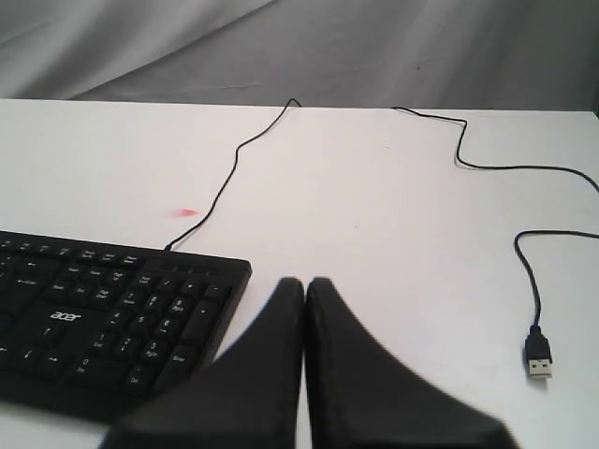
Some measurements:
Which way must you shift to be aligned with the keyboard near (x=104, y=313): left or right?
Easy: left.
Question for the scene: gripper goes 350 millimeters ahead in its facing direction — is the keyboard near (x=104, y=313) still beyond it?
No.
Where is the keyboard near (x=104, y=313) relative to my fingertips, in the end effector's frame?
Shift 136 millimeters left, 112 millimeters down and 181 millimeters forward.
